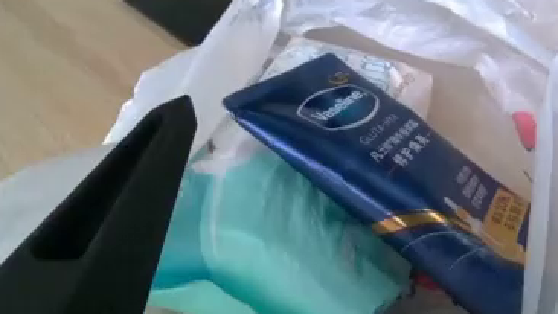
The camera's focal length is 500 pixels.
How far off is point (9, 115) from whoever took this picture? About 39.5 centimetres.
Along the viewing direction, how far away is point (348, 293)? Close to 17.3 centimetres.
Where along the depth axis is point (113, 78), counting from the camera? It's about 44.7 centimetres away.
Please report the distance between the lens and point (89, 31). 53.1 centimetres from the camera.
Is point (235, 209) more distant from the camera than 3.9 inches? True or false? true
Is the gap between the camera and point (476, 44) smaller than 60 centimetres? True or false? true
